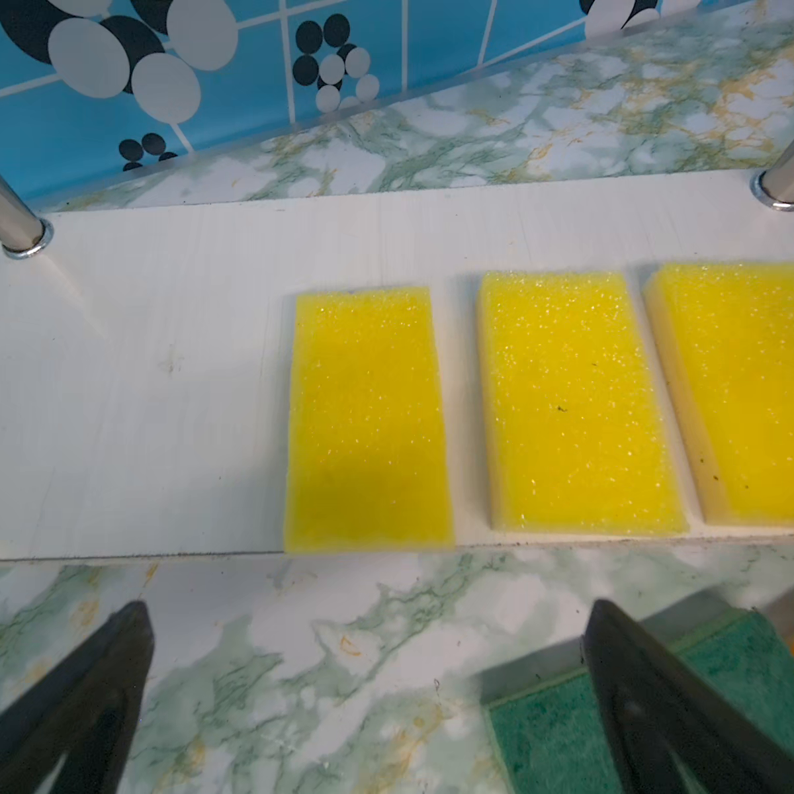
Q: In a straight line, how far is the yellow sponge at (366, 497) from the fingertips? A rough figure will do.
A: approximately 9 centimeters
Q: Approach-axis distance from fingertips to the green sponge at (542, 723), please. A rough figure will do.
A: approximately 5 centimeters
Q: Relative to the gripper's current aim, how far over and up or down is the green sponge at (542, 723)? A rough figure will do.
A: right by 8 centimeters; down by 13 centimeters
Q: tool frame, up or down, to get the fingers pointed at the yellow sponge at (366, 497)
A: down
